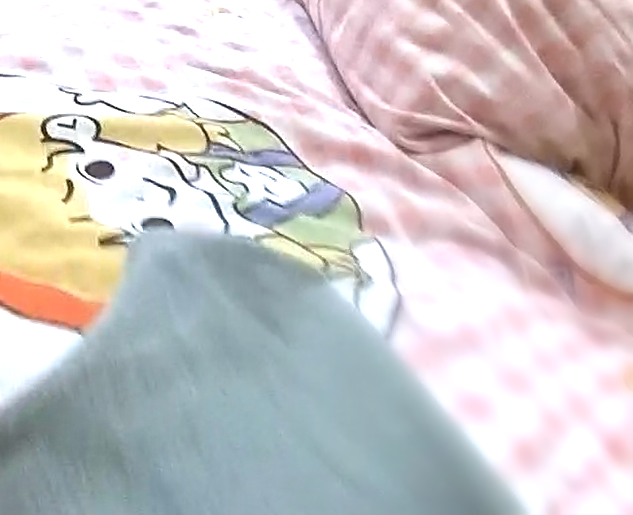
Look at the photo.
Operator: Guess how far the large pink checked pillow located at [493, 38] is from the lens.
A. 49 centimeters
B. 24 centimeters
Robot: A. 49 centimeters
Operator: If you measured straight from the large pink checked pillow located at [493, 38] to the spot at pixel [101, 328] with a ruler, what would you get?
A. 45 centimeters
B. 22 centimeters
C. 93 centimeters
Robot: A. 45 centimeters
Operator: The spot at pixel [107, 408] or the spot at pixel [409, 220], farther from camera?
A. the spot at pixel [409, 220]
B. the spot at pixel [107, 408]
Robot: A. the spot at pixel [409, 220]
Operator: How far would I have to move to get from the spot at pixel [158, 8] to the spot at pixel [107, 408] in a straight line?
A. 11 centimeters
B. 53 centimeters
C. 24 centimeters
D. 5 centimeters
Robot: B. 53 centimeters
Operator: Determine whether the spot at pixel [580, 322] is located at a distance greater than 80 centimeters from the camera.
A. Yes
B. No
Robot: B. No
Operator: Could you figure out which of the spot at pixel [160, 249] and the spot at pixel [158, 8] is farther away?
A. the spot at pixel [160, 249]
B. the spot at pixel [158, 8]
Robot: B. the spot at pixel [158, 8]
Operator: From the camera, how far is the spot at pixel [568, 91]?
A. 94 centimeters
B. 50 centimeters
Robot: B. 50 centimeters
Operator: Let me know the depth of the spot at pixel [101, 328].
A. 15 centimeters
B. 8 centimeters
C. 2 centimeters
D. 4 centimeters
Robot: A. 15 centimeters
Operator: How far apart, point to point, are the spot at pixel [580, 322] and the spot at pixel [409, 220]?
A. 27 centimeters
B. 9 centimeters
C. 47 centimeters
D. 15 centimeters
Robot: D. 15 centimeters
